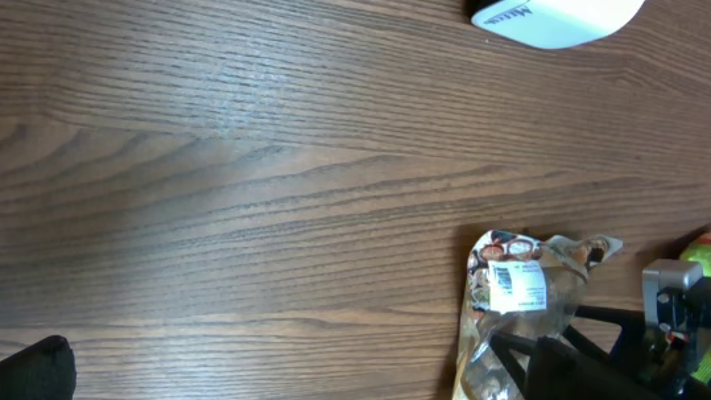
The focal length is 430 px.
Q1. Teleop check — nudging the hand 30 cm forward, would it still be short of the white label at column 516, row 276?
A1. no

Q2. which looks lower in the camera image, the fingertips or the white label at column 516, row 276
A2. the fingertips

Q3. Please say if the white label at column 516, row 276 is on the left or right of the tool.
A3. right

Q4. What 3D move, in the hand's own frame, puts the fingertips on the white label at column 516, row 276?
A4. right: 17.6 cm; down: 12.4 cm; forward: 21.0 cm

